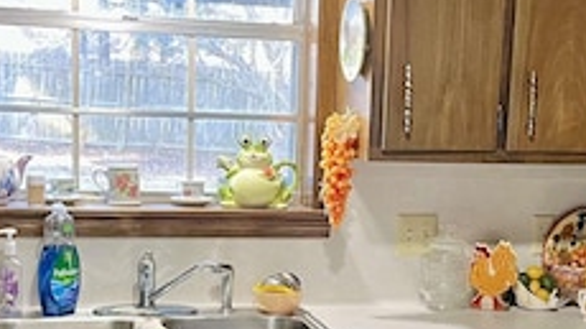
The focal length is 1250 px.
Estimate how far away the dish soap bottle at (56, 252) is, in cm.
304.9
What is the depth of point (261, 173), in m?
3.28
